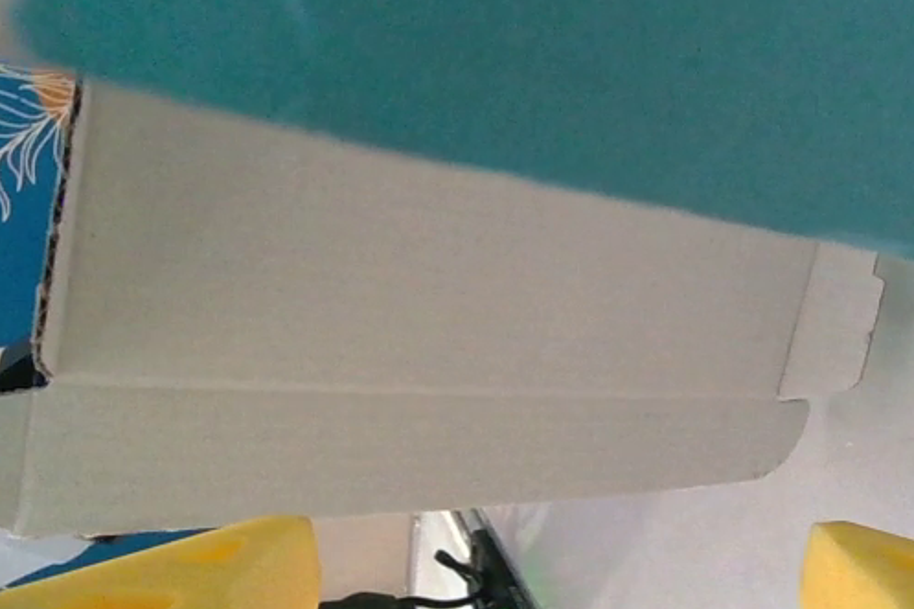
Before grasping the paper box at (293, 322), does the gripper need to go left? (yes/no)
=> Yes.
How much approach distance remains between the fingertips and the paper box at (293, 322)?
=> Approx. 0.050 metres.
